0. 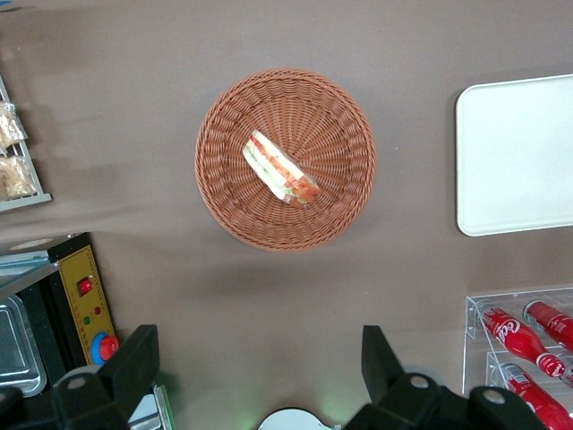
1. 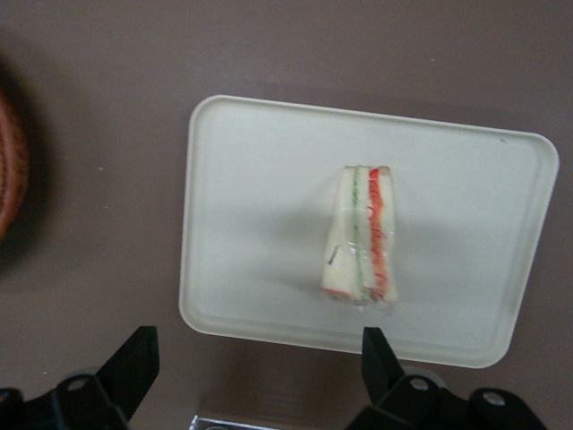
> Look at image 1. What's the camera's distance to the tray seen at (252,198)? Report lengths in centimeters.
37.9 cm
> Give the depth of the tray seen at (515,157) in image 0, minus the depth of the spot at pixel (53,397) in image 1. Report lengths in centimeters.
51.8 cm
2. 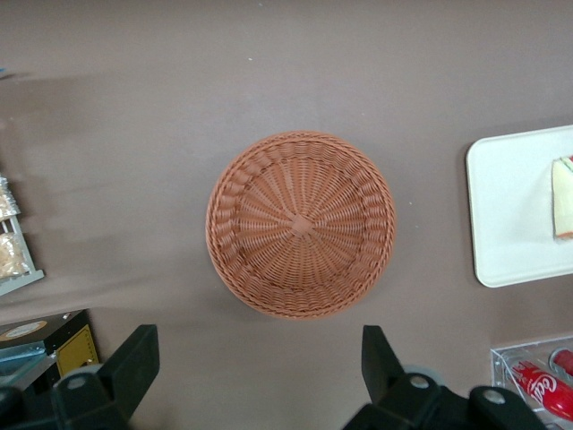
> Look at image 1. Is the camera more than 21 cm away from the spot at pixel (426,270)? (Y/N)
Y
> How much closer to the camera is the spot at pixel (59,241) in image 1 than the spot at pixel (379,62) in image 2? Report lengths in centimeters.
17.3 cm
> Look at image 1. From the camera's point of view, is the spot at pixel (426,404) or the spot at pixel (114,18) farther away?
the spot at pixel (114,18)
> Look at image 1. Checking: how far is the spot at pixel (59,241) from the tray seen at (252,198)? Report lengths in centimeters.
23.1 cm
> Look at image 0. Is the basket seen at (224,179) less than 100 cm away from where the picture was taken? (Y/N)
Y
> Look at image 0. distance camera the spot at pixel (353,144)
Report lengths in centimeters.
58.4 cm
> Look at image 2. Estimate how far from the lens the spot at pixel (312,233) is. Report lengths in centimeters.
58.3 cm
